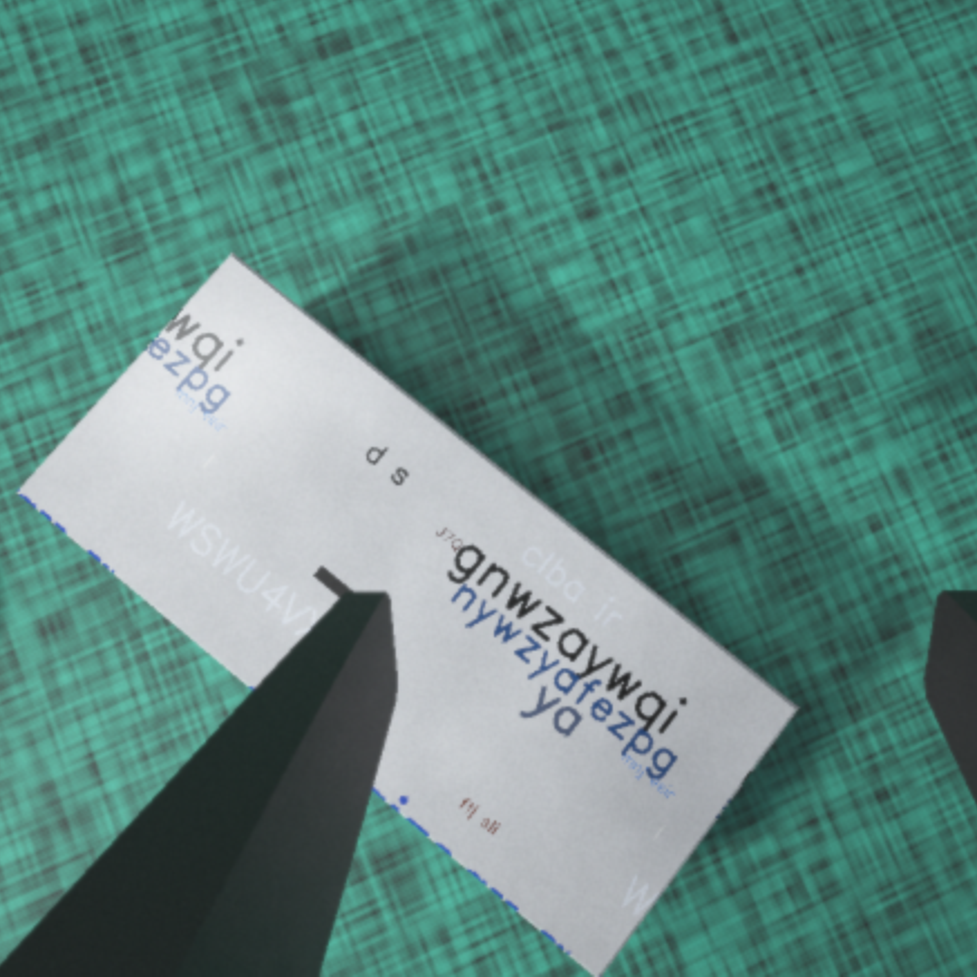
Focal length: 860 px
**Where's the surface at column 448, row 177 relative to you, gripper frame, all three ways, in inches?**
2.0 inches to the left, 2.0 inches up and 6.3 inches forward, gripper frame.

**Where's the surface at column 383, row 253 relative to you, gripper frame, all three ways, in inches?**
2.8 inches to the left, 1.2 inches up and 5.9 inches forward, gripper frame.

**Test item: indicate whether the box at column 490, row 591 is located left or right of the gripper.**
Looks like left.

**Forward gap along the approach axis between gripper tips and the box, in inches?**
2.5 inches.

